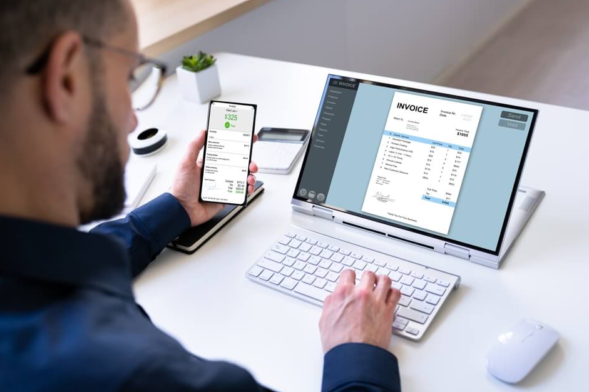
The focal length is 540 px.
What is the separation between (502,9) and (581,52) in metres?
0.60

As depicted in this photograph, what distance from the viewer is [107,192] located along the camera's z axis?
2.16ft

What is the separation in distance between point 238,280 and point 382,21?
1.88 meters

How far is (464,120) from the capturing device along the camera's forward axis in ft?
3.04

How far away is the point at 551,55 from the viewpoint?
3.01 metres

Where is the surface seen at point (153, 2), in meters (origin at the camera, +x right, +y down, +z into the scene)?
(-0.50, -0.69, 1.94)

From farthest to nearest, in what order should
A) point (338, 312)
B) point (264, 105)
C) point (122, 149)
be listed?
1. point (264, 105)
2. point (338, 312)
3. point (122, 149)

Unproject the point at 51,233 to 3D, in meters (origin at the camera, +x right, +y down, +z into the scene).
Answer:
(-0.25, 0.04, 0.55)

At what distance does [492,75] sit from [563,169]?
1.99 m

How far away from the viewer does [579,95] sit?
8.65ft

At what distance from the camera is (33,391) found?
0.47 m

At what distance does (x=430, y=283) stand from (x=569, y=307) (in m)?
0.21

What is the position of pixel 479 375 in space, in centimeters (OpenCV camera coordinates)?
(25, 24, 73)

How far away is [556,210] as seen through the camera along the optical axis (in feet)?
3.27

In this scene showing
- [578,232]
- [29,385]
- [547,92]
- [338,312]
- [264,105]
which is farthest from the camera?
[547,92]

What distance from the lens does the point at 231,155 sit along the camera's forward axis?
41.6 inches

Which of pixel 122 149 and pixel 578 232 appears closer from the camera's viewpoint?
pixel 122 149

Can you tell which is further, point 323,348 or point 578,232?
point 578,232

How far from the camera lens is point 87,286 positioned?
0.55 m

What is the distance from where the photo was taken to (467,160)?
0.91m

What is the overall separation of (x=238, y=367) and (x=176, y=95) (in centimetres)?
114

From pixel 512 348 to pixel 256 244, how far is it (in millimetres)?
474

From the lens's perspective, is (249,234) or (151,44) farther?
(151,44)
